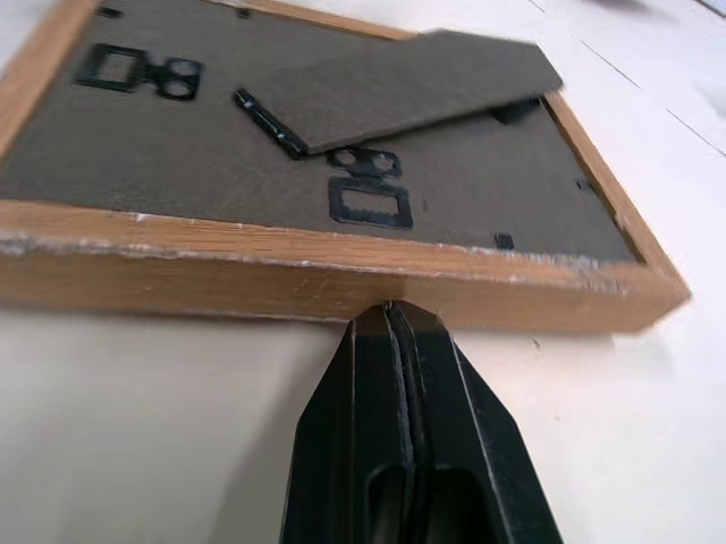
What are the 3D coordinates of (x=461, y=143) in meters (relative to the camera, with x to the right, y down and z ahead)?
(0.033, -0.041, 0.143)

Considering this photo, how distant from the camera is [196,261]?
8.3 centimetres

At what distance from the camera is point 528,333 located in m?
0.126

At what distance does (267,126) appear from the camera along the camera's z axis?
117 millimetres

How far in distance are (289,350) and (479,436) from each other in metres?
0.053

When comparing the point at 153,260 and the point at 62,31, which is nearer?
the point at 153,260

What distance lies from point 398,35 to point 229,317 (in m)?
0.143

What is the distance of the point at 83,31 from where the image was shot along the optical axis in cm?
12.2

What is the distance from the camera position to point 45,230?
0.076 meters

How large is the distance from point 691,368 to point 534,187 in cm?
7.5

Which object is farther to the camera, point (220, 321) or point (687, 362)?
point (687, 362)

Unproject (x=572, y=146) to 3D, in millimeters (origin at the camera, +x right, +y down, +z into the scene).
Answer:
(76, -44, 157)

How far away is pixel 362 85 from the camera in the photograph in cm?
13.6

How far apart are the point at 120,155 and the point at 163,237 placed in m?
0.029

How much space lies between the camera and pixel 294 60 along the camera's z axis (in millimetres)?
142

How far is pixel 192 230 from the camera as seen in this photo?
3.33 inches

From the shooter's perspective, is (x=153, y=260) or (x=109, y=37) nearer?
(x=153, y=260)

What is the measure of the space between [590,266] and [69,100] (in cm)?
13.4

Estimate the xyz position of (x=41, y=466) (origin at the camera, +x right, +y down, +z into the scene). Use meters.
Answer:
(-0.057, 0.035, 0.080)

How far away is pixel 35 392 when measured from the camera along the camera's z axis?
0.086m

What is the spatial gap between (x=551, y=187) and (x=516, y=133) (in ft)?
0.089
